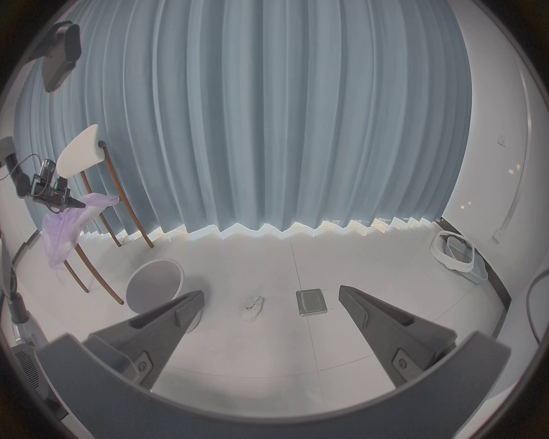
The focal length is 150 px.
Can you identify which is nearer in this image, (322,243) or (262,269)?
(262,269)

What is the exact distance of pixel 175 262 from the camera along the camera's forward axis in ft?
1.45

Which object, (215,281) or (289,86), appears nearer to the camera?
(289,86)

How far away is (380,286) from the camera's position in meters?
0.60

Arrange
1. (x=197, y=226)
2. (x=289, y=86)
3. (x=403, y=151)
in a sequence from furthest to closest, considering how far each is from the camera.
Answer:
1. (x=197, y=226)
2. (x=403, y=151)
3. (x=289, y=86)

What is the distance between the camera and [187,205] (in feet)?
2.60

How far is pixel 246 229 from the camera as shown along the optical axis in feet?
3.19

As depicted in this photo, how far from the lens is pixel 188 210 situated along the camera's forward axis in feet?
2.65

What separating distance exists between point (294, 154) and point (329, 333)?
2.551 ft

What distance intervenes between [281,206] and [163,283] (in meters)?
0.67

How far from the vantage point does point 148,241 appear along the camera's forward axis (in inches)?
30.31

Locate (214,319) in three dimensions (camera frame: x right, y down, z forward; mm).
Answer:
(-236, 395, 502)

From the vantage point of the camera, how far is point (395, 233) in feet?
3.04

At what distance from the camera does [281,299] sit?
1.933 feet

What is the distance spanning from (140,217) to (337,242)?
1308mm

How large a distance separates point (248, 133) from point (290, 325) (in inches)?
31.72

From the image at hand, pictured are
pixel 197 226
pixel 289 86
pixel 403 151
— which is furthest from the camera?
pixel 197 226

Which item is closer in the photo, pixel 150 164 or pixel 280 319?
pixel 280 319

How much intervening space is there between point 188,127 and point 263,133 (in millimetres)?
378

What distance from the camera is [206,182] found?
737 millimetres

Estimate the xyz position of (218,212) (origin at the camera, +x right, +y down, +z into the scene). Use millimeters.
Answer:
(-322, -44, 833)

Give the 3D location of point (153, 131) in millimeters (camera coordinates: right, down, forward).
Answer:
(-618, -455, 555)

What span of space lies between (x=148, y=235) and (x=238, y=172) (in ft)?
2.76
